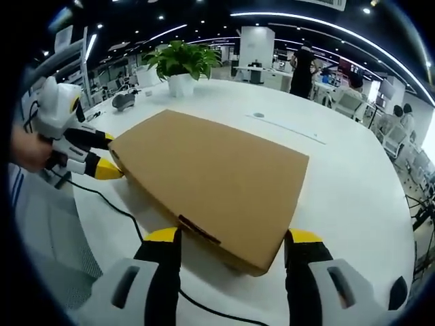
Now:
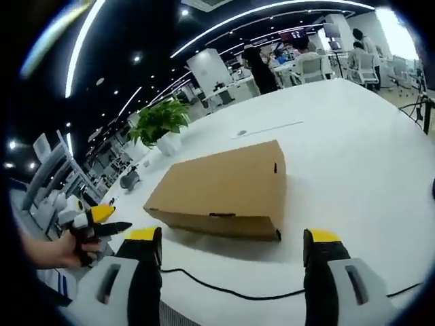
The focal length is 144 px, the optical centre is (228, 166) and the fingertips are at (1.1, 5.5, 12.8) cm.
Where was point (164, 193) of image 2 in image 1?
[139, 138]
